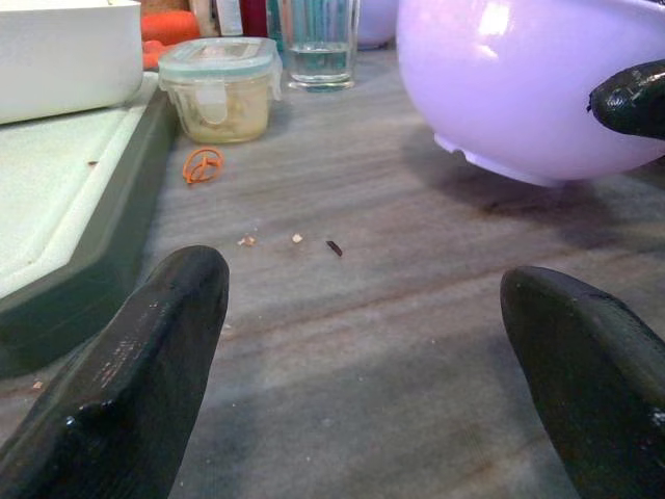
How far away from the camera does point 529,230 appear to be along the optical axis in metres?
0.157

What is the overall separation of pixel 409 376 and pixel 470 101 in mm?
100

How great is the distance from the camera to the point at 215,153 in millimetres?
217

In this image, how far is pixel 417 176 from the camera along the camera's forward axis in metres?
0.196

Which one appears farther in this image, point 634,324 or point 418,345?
point 418,345

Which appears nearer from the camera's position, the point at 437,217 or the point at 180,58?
the point at 437,217

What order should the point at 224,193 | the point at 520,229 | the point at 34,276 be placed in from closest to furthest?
the point at 34,276 → the point at 520,229 → the point at 224,193

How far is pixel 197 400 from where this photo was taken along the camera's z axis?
0.270 ft

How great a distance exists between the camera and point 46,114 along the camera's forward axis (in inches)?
8.40

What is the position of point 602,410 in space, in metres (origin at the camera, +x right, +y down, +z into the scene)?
(0.042, 0.025, 0.066)

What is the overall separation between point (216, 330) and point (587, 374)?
7.2 cm

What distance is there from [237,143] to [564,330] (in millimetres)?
192

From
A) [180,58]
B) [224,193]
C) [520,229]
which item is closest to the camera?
[520,229]

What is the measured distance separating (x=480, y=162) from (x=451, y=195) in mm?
18

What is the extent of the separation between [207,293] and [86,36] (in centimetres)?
19.8

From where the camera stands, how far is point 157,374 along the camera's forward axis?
0.063 m

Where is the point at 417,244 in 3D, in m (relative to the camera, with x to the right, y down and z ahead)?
(0.029, -0.001, 0.150)

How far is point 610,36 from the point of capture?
117 millimetres

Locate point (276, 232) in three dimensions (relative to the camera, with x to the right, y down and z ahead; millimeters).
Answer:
(-22, -6, 157)

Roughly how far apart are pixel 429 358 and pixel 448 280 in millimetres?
33

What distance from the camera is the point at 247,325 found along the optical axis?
0.118 metres

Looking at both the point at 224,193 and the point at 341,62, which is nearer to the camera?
the point at 224,193

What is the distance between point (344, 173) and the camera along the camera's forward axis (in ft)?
0.654
